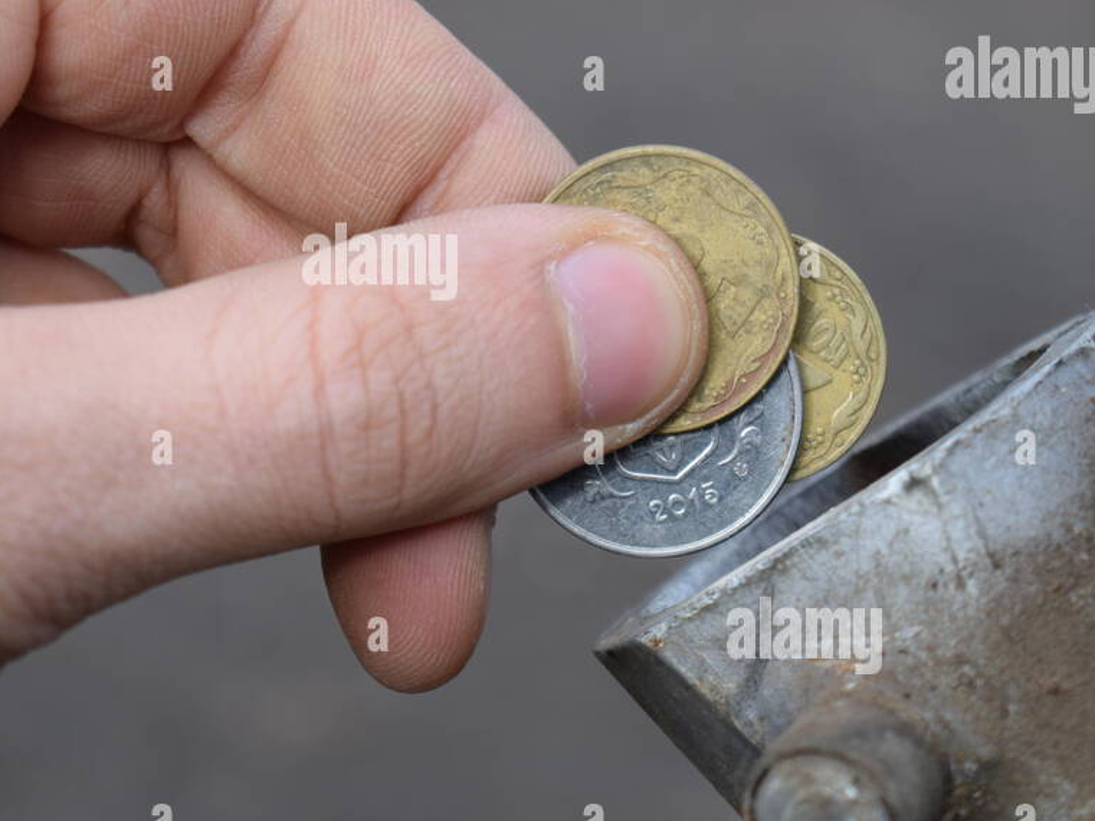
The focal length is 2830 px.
Let's figure out how wide the stack of coin located at (748, 370) is.
Options: 6 cm | 3 cm
=> 3 cm
Which lies at a shorter distance from the camera: the metal bolt located at (846, 797) or the gold coin located at (717, 253)?
Options: the metal bolt | the gold coin
=> the metal bolt
How far from the metal bolt located at (846, 797) is the stack of coin located at (748, 370)?
Options: 23 cm | 2 cm | 10 cm | 5 cm
=> 5 cm
What distance separates the stack of coin located at (748, 370) from the camera?
Options: 24 cm | 14 cm
=> 24 cm
How far is the silver coin located at (685, 479) from where the picture was taken?
Options: 24 cm | 13 cm
=> 24 cm
